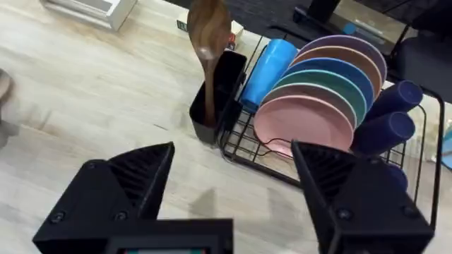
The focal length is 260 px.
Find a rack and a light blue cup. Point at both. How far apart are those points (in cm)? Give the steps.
Rack: pixel (245, 151), depth ≈ 53.7 cm
Light blue cup: pixel (278, 55), depth ≈ 52.3 cm
Difference across the image ≈ 20.7 cm
Depth difference = 53.7 - 52.3 = 1.4 cm
Total distance = √(difference across the image² + depth difference²) = √(20.7² + 1.4²) = 20.7 cm
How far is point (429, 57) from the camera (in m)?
1.246
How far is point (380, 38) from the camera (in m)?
1.723
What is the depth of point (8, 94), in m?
0.521
